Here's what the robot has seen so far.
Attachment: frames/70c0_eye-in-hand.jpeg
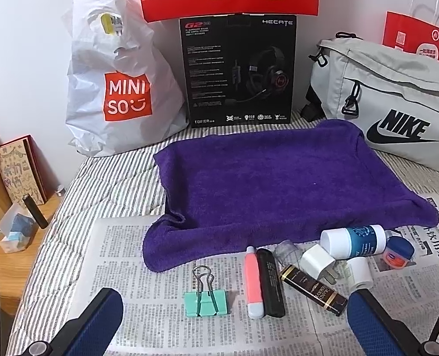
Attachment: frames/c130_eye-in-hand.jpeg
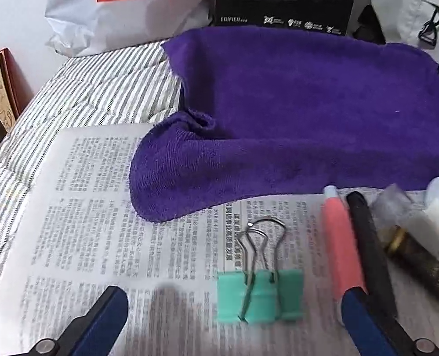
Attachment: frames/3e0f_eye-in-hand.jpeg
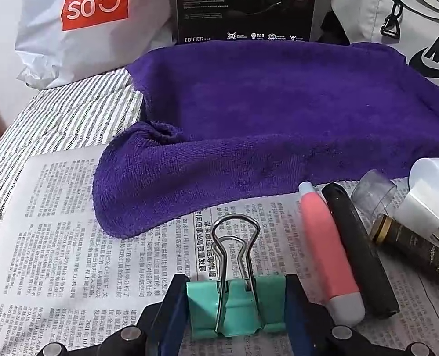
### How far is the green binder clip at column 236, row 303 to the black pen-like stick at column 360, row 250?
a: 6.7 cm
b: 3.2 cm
a

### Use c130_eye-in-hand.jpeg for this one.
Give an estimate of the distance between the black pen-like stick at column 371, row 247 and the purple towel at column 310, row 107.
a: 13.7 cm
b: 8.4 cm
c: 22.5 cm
a

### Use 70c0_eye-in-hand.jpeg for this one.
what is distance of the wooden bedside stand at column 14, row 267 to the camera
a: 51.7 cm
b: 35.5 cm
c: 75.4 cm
a

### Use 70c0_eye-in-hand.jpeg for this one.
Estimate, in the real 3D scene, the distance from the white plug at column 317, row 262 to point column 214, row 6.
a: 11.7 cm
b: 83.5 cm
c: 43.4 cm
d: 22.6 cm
c

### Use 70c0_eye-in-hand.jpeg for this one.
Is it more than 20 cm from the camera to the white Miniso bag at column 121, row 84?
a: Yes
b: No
a

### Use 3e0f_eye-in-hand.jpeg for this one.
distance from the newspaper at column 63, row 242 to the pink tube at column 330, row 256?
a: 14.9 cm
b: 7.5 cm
a

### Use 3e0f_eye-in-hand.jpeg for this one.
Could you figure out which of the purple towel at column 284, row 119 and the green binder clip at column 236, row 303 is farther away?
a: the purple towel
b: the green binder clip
a

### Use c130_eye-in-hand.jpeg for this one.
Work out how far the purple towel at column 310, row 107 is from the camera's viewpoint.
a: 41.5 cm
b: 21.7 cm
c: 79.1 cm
b

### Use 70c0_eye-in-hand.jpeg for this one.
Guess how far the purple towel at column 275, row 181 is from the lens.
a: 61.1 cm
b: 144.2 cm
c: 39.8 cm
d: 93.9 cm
c

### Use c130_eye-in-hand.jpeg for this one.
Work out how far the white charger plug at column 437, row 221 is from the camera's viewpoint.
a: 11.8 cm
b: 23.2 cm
a

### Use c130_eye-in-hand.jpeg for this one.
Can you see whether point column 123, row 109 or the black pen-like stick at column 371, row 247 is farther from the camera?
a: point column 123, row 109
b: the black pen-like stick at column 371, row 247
a

